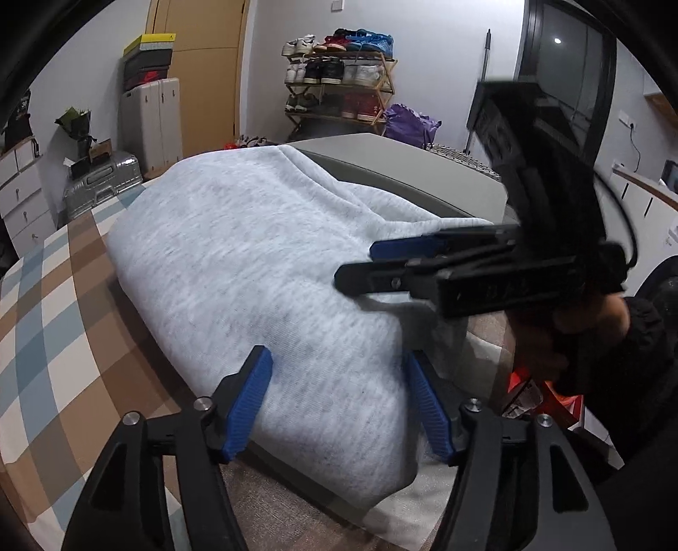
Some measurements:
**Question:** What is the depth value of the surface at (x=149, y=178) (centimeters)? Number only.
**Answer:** 108.2

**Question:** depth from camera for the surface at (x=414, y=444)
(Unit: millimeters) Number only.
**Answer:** 104

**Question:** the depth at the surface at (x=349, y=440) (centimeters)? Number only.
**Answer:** 10.0

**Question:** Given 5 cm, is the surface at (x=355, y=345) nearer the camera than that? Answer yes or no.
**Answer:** No.

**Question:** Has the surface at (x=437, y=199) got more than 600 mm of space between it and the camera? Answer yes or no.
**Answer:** No.

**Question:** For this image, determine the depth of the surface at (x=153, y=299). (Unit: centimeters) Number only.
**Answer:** 14.1

